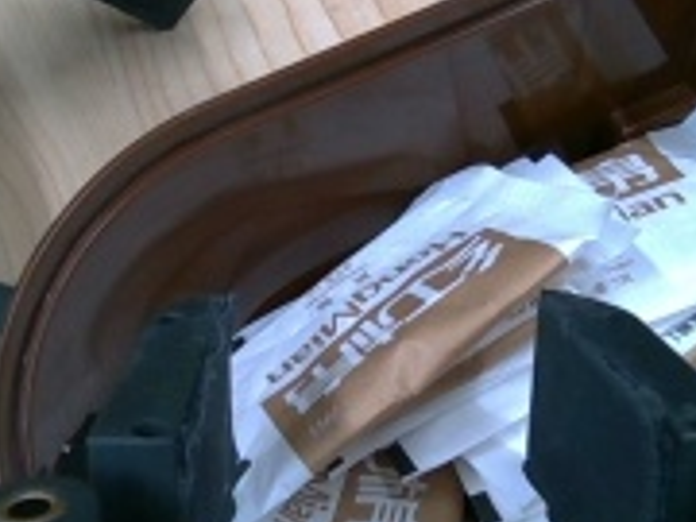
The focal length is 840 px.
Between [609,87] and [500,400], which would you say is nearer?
[500,400]

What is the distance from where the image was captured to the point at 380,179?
0.476 feet

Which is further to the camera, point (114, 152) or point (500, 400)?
point (114, 152)

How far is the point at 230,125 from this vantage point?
118 millimetres

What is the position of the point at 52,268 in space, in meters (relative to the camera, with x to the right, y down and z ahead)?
(-0.040, 0.001, 0.111)

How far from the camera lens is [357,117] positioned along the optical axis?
0.424 feet

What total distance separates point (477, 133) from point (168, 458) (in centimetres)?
9.3

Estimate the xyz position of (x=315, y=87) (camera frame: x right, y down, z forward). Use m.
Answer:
(-0.005, -0.025, 0.121)

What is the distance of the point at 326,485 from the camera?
11.7 centimetres

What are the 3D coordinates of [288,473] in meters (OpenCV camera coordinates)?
(-0.008, 0.029, 0.114)

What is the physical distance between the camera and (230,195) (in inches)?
5.07

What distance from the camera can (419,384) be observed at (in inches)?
4.38

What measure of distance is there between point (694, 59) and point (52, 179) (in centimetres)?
14.1

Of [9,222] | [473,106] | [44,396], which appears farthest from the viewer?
[9,222]

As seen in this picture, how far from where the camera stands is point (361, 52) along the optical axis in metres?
0.120

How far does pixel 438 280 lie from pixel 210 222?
1.45 inches

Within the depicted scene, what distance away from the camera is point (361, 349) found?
0.387 feet

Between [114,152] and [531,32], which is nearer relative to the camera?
[531,32]

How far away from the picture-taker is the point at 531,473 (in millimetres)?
110

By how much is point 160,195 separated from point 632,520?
0.249ft

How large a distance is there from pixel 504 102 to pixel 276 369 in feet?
0.189

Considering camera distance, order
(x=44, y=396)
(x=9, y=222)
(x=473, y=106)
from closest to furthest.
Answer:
(x=44, y=396) → (x=473, y=106) → (x=9, y=222)

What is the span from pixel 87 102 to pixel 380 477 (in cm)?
13.4
